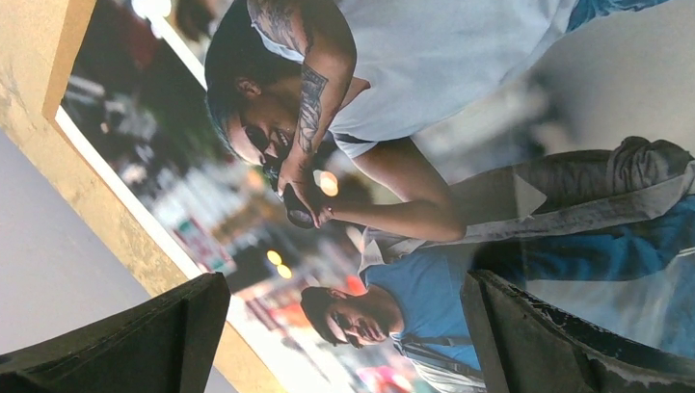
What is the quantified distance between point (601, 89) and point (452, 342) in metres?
0.117

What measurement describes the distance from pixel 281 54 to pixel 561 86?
8.9 centimetres

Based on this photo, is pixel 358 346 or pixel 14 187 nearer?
pixel 358 346

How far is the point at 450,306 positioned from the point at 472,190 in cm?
5.6

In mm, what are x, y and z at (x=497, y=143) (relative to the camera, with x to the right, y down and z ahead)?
(44, -16, 120)

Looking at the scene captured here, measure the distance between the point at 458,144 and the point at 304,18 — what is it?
2.47 inches

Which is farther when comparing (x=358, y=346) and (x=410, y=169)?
(x=358, y=346)

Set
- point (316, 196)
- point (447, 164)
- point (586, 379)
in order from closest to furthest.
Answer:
point (586, 379)
point (447, 164)
point (316, 196)

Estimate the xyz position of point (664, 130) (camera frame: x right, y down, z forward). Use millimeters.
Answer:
(77, -16, 97)

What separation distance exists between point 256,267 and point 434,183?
120 millimetres

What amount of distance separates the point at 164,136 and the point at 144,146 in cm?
2.2

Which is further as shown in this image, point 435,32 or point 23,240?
point 23,240

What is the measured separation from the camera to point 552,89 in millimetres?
106

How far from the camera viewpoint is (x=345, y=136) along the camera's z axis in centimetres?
14.8

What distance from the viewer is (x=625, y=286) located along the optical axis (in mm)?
121

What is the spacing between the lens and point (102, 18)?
18.3cm

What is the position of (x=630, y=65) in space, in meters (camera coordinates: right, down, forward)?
(0.067, -0.031, 0.094)

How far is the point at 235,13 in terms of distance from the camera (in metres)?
0.146

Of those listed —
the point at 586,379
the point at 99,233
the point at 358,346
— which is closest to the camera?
the point at 586,379

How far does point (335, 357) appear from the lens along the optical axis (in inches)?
8.94

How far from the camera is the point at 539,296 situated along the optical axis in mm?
139

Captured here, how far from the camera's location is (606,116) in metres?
0.102

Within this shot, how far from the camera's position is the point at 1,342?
0.302 metres
